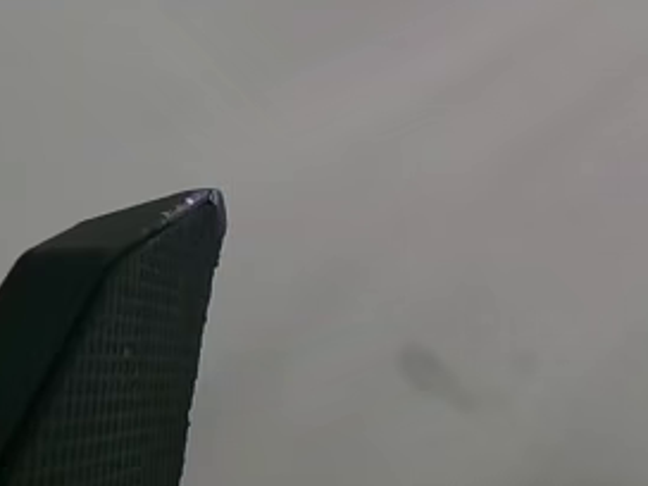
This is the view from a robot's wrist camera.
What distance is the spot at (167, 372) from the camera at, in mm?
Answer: Roughly 90 millimeters.
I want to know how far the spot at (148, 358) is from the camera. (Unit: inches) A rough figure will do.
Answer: Looks like 3 inches.
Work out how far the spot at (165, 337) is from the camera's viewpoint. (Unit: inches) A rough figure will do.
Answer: Roughly 3 inches.
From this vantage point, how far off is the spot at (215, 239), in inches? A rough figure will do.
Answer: 4 inches, roughly.
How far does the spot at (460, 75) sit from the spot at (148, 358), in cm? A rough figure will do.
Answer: It's about 17 centimeters.
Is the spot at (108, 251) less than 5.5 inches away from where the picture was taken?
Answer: Yes.
